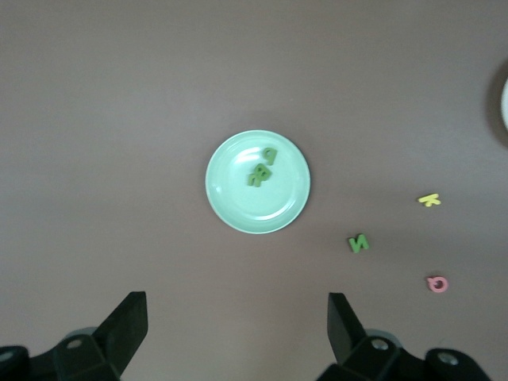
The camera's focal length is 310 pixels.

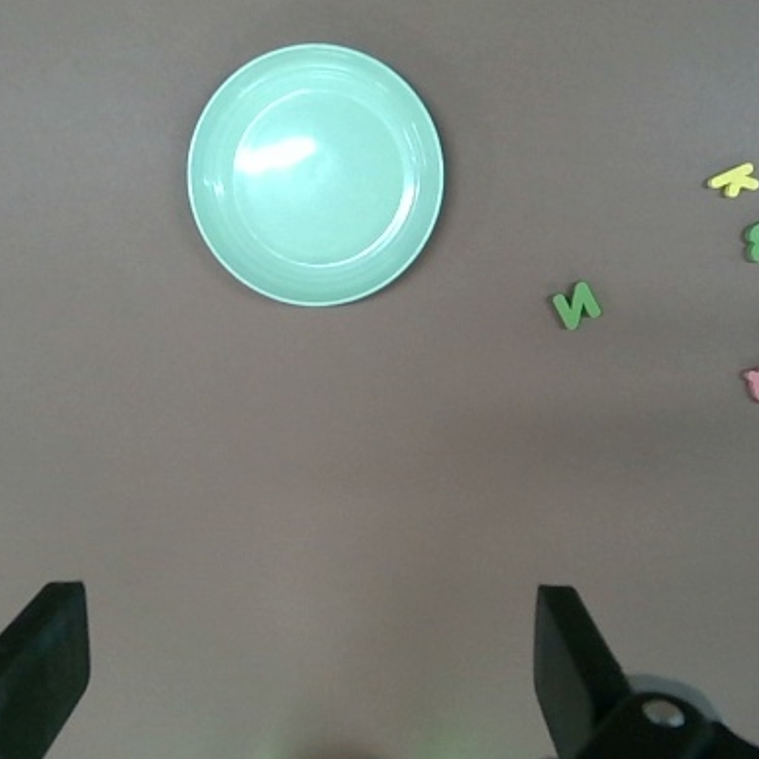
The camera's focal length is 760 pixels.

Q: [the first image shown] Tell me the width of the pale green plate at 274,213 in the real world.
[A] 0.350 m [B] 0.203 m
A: [B] 0.203 m
